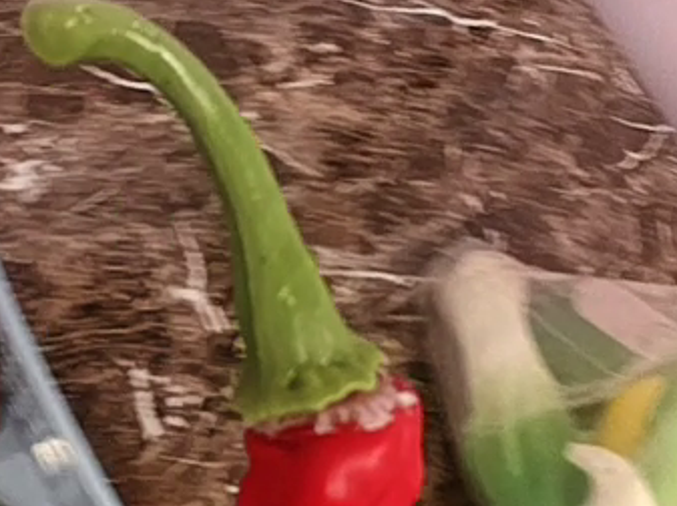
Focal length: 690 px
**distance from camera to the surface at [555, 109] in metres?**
0.638 meters

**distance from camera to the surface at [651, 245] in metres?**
0.621 meters

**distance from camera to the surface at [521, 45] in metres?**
0.662 meters

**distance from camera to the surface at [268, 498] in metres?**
0.069 meters

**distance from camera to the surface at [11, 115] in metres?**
0.371 meters

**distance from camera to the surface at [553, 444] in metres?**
0.347 meters

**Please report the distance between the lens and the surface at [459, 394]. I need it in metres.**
0.407 meters

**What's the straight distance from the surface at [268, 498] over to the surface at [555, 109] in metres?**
0.631 meters

